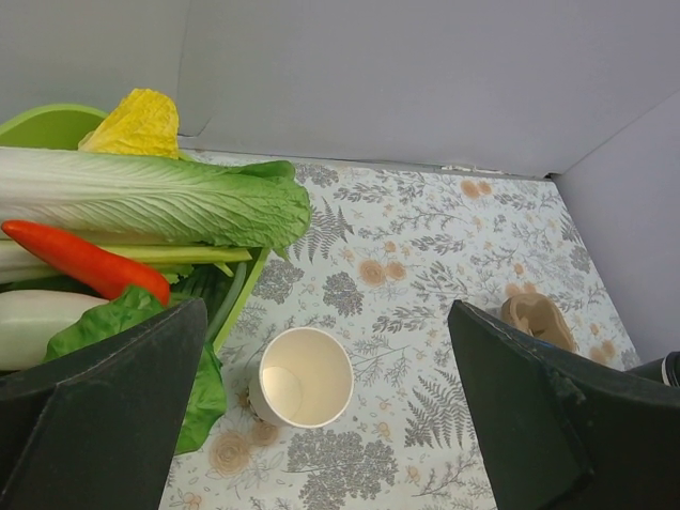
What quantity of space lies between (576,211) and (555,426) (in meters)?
0.93

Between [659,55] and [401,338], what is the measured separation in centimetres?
57.7

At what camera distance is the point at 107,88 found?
1.498 feet

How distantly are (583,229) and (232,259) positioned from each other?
0.77 metres

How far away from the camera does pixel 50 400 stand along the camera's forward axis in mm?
67

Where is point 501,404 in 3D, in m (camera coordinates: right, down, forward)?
(0.041, 0.038, 0.106)

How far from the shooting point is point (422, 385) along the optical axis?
53.8 centimetres

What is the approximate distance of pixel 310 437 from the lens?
0.45 m

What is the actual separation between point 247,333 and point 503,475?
1.302 feet

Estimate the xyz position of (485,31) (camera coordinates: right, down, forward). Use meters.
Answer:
(0.180, -0.276, 0.519)

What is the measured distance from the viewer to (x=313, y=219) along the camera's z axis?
1.911 feet

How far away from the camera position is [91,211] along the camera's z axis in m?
0.32

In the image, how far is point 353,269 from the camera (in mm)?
573

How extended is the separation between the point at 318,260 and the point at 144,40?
31.3 centimetres

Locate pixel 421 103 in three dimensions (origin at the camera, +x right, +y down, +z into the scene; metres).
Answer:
(0.118, -0.219, 0.608)

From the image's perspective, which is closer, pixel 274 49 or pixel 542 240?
pixel 274 49

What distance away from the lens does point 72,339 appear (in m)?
0.26

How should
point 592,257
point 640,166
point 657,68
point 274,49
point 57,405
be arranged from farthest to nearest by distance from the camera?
1. point 592,257
2. point 640,166
3. point 657,68
4. point 274,49
5. point 57,405

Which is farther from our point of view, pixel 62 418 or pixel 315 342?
pixel 315 342

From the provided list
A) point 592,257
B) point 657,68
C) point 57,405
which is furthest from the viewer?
point 592,257

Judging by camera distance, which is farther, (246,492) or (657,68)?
(657,68)

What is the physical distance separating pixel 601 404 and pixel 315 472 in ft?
1.40

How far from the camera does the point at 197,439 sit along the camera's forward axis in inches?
11.49
